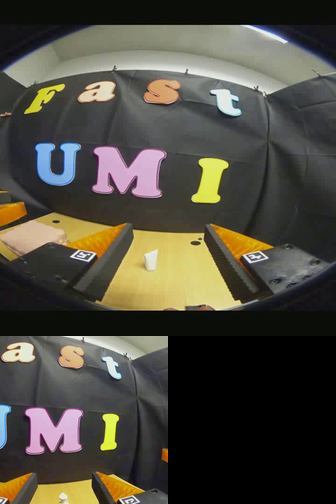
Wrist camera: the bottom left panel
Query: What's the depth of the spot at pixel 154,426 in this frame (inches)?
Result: around 34 inches
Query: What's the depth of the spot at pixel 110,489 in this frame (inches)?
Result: around 4 inches
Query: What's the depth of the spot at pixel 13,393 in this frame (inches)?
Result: around 23 inches
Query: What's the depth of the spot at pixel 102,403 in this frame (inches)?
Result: around 34 inches
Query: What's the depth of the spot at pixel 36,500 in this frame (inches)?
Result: around 19 inches
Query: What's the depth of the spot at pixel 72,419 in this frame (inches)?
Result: around 29 inches
